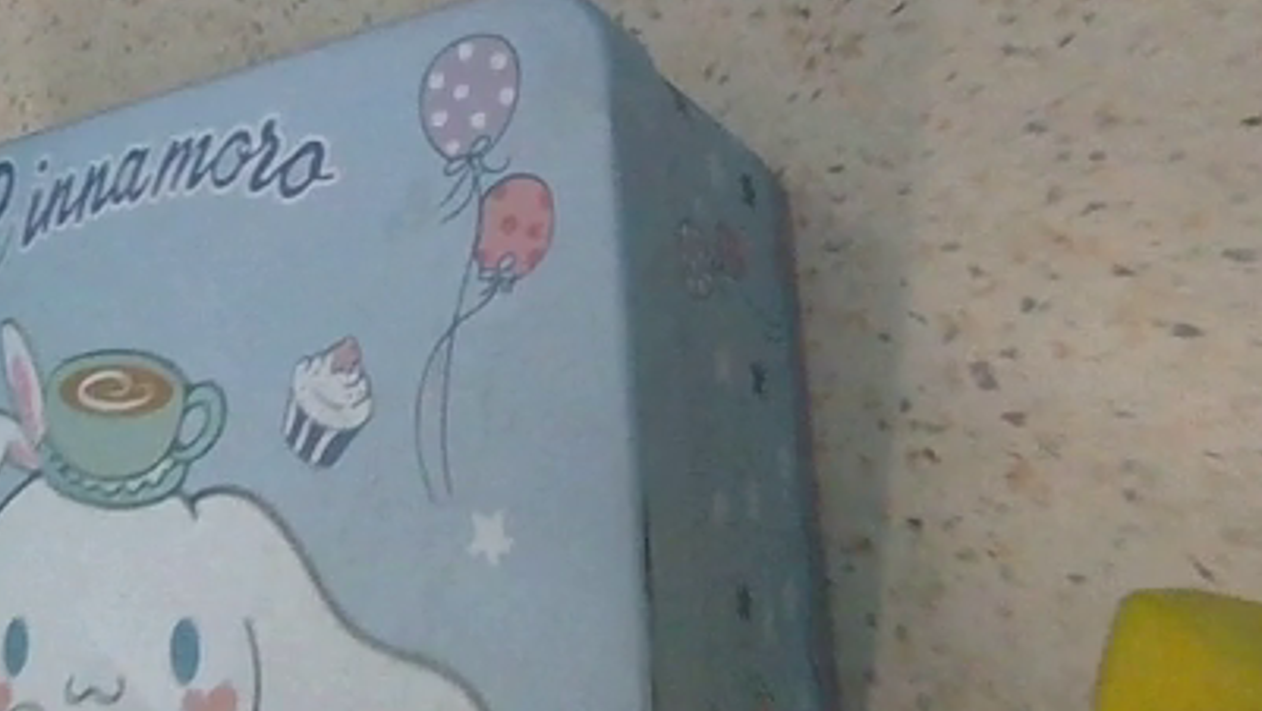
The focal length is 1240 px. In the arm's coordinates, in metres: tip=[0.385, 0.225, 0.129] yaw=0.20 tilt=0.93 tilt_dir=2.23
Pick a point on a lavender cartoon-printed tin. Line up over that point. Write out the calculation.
Lavender cartoon-printed tin: pixel (294, 460)
Spot straight below the gripper: (879, 642)
Error right in the image ≈ -0.053 m
Error up in the image ≈ 0.023 m
Image right, in the arm's axes = (cos(yaw), sin(yaw)) = (cos(0.20), sin(0.20)) = (0.980, 0.199)
Image up, in the arm's axes = (-sin(yaw), cos(yaw)) = (-0.199, 0.980)
Move = error right · image right + error up · image up = -0.053 · (0.980, 0.199) + 0.023 · (-0.199, 0.980) = (-0.057, 0.012) m
Target = tip + move = (0.385, 0.225) + (-0.057, 0.012) = (0.328, 0.237) m
Length of the move = √((-0.057)² + 0.012²) = 0.058 m
Lined up to begin with (within 0.02 m)? 0.058 ≥ 0.02, so no
